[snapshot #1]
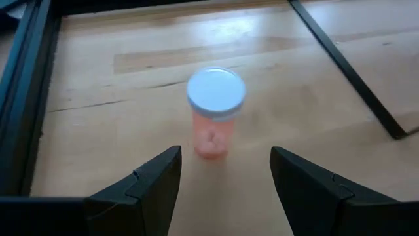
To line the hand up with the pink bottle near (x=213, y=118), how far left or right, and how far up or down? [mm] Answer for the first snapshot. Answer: Jog 9 mm left and 24 mm up.
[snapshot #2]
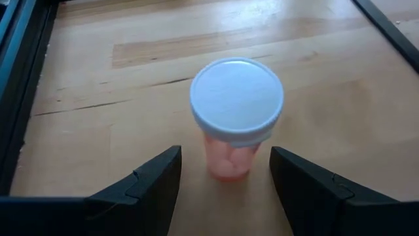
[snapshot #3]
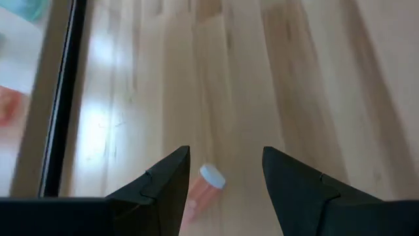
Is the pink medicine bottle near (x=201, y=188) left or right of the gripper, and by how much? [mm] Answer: 20 mm left.
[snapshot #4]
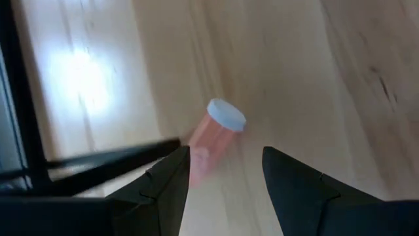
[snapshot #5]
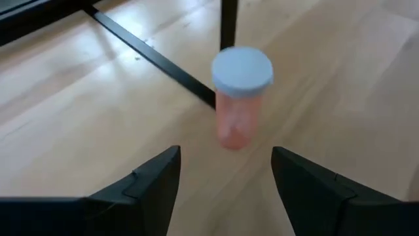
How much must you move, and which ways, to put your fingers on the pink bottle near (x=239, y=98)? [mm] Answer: Should be 2 mm right, 33 mm up and 9 mm back.
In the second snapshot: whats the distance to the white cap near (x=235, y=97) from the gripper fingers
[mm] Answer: Distance is 58 mm.
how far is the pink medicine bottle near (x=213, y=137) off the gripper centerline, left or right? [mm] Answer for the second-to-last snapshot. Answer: Should be 9 mm left.
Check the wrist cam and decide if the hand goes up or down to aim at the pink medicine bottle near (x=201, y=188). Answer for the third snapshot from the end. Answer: Move down in the image.
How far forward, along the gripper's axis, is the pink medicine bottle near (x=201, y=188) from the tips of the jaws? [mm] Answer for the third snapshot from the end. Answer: Approximately 80 mm.
